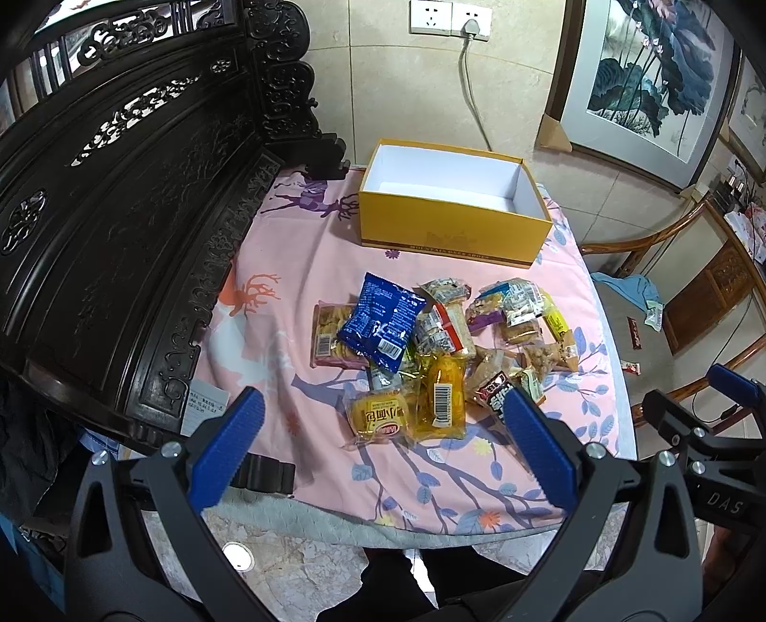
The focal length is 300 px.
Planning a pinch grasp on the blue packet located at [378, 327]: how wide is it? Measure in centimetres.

8.3 cm.

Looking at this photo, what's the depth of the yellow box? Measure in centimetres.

43.3 cm.

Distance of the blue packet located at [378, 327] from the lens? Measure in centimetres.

38.3 cm.

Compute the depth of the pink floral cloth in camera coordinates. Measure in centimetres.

53.0 cm.

